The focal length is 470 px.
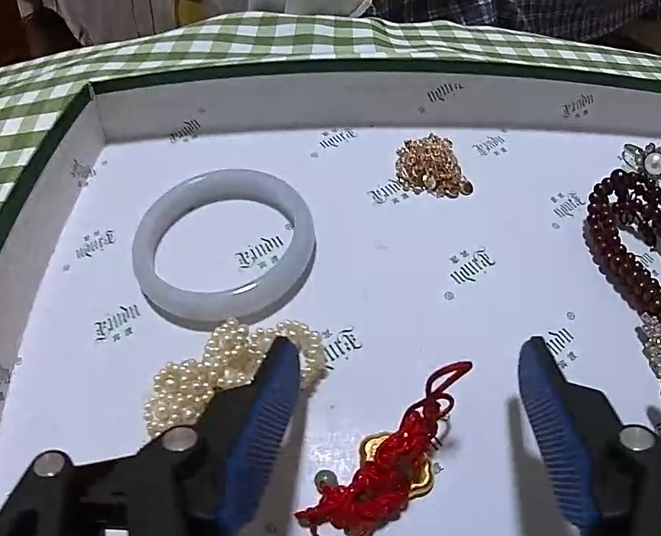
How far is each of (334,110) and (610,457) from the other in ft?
0.612

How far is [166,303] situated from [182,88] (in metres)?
0.108

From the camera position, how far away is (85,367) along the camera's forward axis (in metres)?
0.145

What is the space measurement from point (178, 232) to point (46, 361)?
0.240 feet

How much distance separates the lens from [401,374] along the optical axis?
14.1cm

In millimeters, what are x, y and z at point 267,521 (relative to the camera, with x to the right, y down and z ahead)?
(-20, 69, 115)

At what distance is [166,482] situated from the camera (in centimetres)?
7.0

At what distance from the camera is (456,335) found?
0.485 feet

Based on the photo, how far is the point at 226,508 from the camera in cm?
6.9

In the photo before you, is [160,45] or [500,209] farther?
[160,45]

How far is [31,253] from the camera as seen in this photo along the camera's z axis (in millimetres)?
162

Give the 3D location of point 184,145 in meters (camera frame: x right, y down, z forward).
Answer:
(-0.072, -0.057, 0.215)

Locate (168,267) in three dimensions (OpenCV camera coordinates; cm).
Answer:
(-6.1, 0.0, 17.0)

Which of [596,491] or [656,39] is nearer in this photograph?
[596,491]

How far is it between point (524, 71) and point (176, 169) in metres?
0.169

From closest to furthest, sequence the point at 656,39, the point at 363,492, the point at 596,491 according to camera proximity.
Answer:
the point at 596,491
the point at 363,492
the point at 656,39

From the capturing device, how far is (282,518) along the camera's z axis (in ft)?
0.378

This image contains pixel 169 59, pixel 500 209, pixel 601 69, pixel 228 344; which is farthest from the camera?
pixel 601 69

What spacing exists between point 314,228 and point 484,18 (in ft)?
1.351

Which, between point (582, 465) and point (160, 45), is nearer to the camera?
point (582, 465)

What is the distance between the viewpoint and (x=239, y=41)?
302 mm

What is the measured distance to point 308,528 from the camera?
0.113m

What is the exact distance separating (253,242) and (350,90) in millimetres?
86
